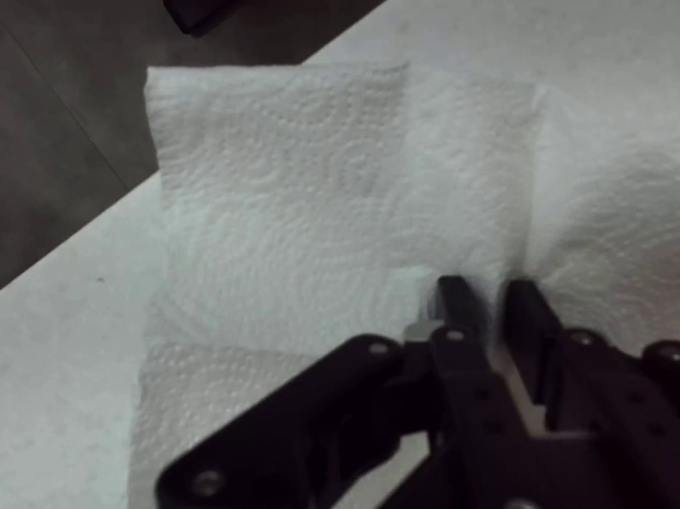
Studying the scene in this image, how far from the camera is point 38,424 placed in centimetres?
20.9

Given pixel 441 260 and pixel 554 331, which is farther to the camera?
pixel 441 260

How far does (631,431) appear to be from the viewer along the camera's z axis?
85 millimetres

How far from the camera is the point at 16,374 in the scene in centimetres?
20.5

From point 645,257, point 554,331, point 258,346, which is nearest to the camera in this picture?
point 554,331

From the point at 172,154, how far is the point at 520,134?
0.107m

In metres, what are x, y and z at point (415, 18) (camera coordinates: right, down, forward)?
(0.022, -0.069, 0.157)

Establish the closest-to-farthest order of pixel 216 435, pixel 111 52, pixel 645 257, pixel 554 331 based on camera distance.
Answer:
pixel 216 435, pixel 554 331, pixel 645 257, pixel 111 52

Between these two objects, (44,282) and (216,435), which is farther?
(44,282)

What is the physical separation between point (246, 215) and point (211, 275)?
0.079 feet

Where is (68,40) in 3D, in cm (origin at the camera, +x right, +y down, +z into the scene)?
(-49.8, -39.7, 105.6)

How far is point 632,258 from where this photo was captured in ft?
0.511

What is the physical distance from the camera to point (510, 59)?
0.508 ft

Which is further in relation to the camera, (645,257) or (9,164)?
(9,164)

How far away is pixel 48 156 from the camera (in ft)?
3.666

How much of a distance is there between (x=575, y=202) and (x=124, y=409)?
0.555ft

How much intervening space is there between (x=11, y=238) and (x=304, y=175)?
119.9 centimetres

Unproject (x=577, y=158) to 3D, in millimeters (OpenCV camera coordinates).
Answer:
(70, -28, 154)

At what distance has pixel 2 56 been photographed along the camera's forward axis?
1.078m

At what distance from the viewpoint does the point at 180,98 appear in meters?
0.168

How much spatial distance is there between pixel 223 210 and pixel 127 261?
0.131 ft

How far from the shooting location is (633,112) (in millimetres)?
153
